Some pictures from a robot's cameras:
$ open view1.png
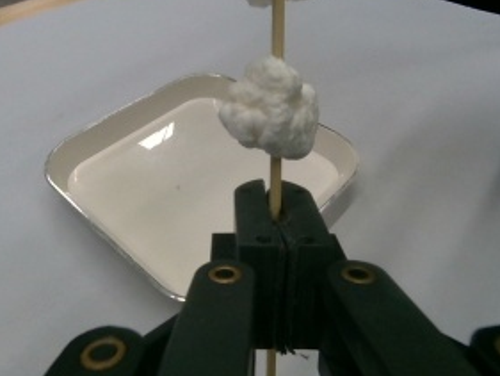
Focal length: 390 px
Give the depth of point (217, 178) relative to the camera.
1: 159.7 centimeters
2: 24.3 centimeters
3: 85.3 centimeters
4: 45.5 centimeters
2

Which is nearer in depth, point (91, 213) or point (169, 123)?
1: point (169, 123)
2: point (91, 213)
2

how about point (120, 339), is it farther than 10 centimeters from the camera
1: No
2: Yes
1

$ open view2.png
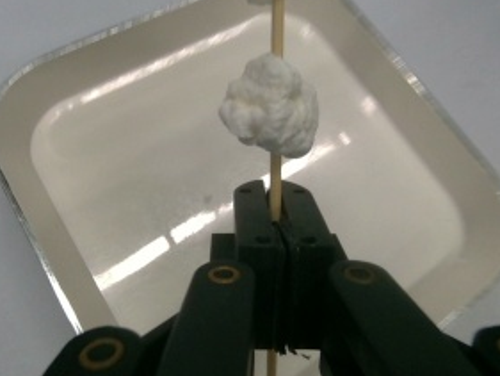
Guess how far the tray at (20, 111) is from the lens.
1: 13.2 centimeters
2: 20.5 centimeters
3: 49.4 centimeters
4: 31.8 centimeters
1

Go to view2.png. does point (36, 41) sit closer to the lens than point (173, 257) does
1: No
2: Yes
1

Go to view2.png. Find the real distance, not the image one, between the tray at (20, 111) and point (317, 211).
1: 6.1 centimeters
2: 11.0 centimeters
2

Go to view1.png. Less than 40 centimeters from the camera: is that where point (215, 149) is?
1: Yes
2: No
1

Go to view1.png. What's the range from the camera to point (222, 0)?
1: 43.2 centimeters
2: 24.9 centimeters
1

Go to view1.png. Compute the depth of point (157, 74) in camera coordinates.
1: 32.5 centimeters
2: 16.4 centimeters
1

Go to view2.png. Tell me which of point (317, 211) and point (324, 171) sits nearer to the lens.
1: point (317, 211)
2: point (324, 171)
1

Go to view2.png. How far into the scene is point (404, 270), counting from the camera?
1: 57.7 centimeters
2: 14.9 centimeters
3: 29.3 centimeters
2

